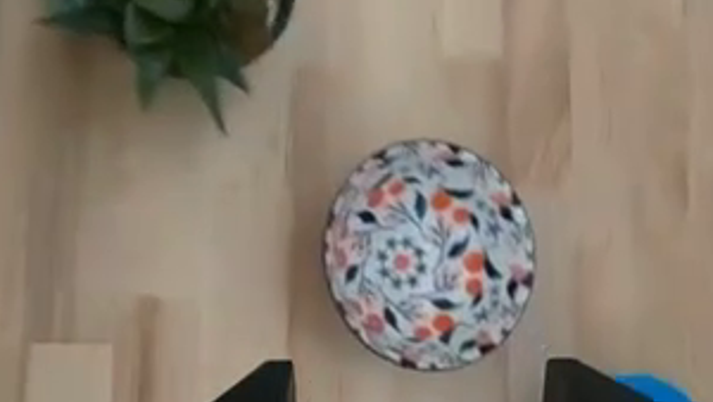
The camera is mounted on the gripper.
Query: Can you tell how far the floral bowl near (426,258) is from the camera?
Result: Approx. 0.453 meters.
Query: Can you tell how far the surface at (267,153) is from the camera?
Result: Approx. 0.445 meters.
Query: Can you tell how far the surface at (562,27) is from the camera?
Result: Approx. 0.521 meters.
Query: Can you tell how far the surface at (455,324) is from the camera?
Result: Approx. 0.434 meters.
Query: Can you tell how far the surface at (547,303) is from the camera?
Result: Approx. 0.484 meters.
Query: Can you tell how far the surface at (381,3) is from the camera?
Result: Approx. 0.484 meters.
